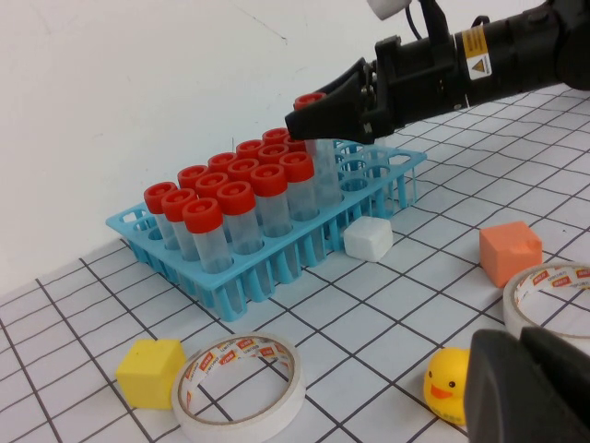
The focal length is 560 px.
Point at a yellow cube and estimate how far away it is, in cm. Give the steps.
Pixel: (148, 369)
Endpoints: (151, 340), (151, 408)
Apparent span = 408 − 340 = 68 px
True span ≈ 4.6 cm
Depth = focal length × true span / apparent span = 560 × 4.6 / 68 = 37.9 cm
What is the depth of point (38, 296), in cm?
54.7
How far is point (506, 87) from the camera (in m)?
0.38
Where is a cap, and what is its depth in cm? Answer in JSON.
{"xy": [154, 193], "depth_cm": 47.1}
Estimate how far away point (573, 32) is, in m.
0.35
